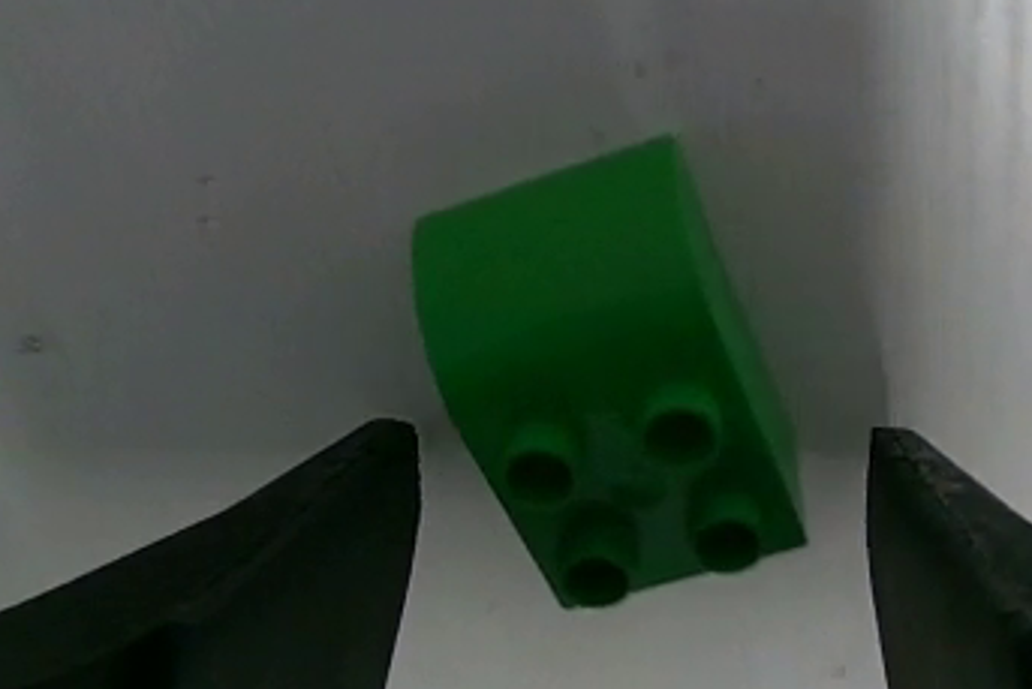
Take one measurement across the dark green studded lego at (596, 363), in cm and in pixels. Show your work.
Real size ≈ 4.9 cm
Edges: (524, 184), (682, 574)
Size in pixels = √((682 − 524)² + (574 − 184)²) = 421 px
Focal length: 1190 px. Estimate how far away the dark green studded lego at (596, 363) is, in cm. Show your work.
Depth = focal length × real size / size in pixels = 1190 × 4.9 / 421 = 13.9 cm
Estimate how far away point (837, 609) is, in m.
0.170
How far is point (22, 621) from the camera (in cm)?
8.6
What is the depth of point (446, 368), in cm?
12.6
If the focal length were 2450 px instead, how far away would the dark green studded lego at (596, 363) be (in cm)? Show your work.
Depth = focal length × real size / size in pixels = 2450 × 4.9 / 421 = 28.5 cm
